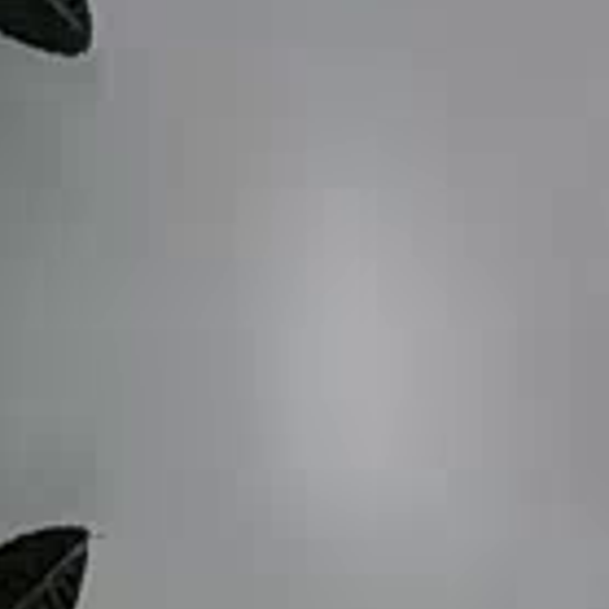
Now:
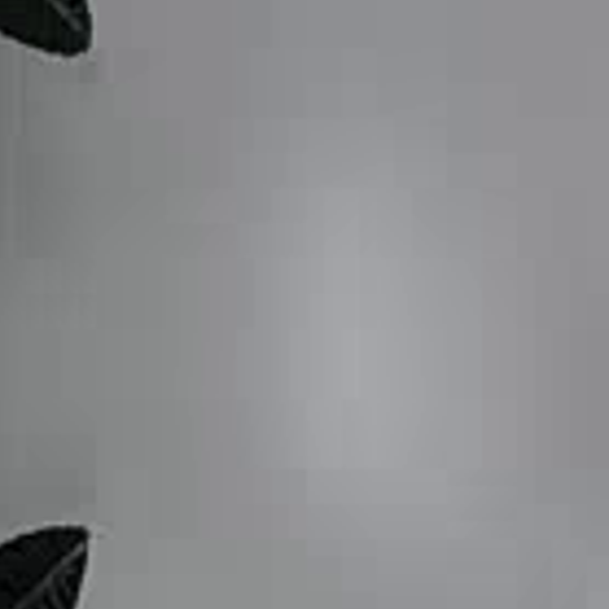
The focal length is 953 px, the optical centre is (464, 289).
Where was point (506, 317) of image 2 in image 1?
[491, 312]
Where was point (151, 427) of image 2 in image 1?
[132, 416]
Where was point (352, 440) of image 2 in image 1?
[337, 433]
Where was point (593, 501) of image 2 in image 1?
[582, 500]
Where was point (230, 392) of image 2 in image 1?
[212, 382]
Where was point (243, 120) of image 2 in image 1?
[224, 108]
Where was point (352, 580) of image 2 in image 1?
[338, 576]
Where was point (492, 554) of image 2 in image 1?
[480, 552]
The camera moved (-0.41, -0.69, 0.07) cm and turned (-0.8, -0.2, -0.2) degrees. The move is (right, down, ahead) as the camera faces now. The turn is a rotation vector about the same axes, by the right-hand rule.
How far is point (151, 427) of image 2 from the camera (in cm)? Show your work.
In image 1: (132, 416)
Lens distortion: small
Corrected for the turn = (132, 416) rotated by (0.8, 0.2, 0.2) degrees = (136, 401)
Disparity in y = 401 - 427 = -26 px
Pixels from centre = 401 - 289 = 112 px
Depth = (focal length * move down - pixels from centre * move ahead) / disparity = (953 * (-0.69) - 112 * 0.07) / (-26) = (-657.57 - 7.84) / (-26) = -665.41 / (-26) = 25.6 cm
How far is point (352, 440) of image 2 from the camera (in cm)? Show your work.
In image 1: (337, 433)
Lens distortion: small
Corrected for the turn = (337, 433) rotated by (0.8, 0.2, 0.2) degrees = (340, 419)
Disparity in y = 419 - 440 = -21 px
Pixels from centre = 419 - 289 = 130 px
Depth = (focal length * move down - pixels from centre * move ahead) / disparity = (953 * (-0.69) - 130 * 0.07) / (-21) = (-657.57 - 9.1) / (-21) = -666.67 / (-21) = 31.7 cm
